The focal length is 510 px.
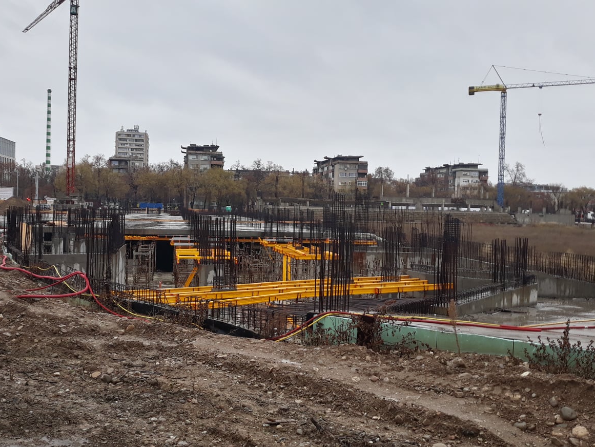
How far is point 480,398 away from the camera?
196 inches

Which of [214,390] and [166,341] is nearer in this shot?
[214,390]

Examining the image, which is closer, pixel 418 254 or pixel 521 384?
pixel 521 384

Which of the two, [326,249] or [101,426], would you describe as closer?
[101,426]

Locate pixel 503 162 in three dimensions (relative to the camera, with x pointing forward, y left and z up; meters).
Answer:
(75.80, -31.00, 9.17)

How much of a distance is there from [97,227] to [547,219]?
51075 mm

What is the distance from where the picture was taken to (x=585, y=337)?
10.0 meters

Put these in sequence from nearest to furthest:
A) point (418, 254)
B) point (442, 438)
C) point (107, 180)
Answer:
point (442, 438) → point (418, 254) → point (107, 180)

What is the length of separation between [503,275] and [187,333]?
492 inches

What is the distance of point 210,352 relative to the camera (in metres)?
6.54

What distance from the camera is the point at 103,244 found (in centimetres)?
1597

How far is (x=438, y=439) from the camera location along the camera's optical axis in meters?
4.27

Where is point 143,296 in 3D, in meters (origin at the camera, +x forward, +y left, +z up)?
(11.67, 3.56, -1.68)

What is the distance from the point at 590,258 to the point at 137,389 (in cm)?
2204

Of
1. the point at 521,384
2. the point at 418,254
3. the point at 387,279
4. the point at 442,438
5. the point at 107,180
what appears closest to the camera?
the point at 442,438

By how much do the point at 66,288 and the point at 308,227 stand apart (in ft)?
70.5

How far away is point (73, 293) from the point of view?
10069mm

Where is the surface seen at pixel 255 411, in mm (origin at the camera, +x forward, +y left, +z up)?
(4725, 393, -1754)

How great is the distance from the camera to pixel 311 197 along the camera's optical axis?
67.2 metres

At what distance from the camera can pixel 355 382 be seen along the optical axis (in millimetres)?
5484

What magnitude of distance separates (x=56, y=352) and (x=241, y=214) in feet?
128

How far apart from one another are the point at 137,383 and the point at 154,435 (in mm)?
1303

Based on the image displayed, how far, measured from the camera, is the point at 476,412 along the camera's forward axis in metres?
4.71
